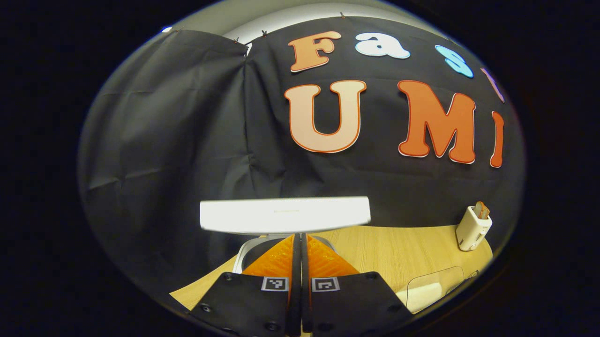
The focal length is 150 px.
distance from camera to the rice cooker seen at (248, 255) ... 286 millimeters
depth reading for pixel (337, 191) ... 619 millimeters
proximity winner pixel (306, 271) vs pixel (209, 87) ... pixel (306, 271)
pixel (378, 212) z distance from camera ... 567 millimeters
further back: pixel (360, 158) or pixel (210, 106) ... pixel (210, 106)
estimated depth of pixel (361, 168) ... 538 millimeters
